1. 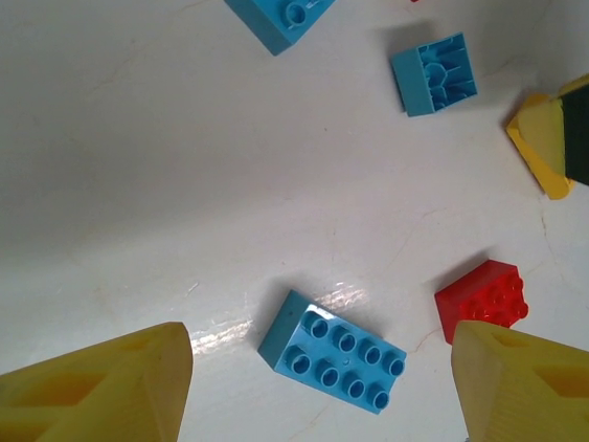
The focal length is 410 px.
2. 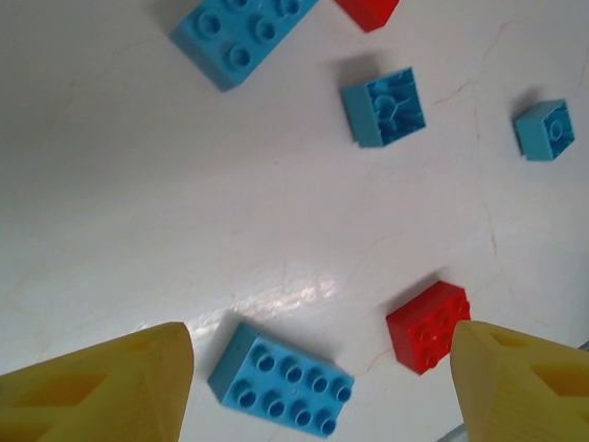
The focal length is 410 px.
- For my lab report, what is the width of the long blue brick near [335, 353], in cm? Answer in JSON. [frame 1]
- {"estimate_cm": 3.1}
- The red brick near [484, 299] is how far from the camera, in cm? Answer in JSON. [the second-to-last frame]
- {"estimate_cm": 22.1}
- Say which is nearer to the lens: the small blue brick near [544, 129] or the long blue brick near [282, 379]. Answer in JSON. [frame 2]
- {"estimate": "long blue brick"}
